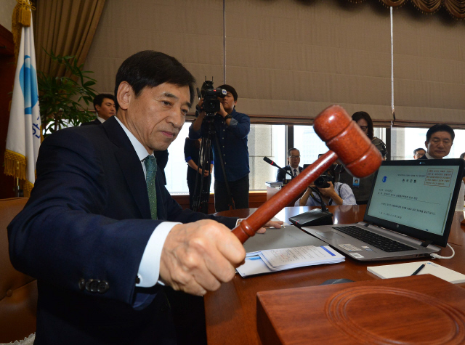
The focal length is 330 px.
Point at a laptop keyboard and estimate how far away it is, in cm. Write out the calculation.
Pixel: (374, 239)
Edges: (333, 226), (415, 249)
Size in the image = √((415 − 333)² + (249 − 226)²) = 85 px
Real size ≈ 27.5 cm
Distance from the camera = focal length × real size ÷ size in the image = 330 × 27.5 ÷ 85 = 106.8 cm
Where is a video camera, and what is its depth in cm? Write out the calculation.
Pixel: (211, 97)
Edges: (210, 80), (211, 115)
Size in the image = √((211 − 210)² + (115 − 80)²) = 35 px
Real size ≈ 21.9 cm
Distance from the camera = focal length × real size ÷ size in the image = 330 × 21.9 ÷ 35 = 206.5 cm
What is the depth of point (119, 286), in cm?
54.7
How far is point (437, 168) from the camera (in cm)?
103.5
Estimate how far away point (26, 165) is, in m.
2.422
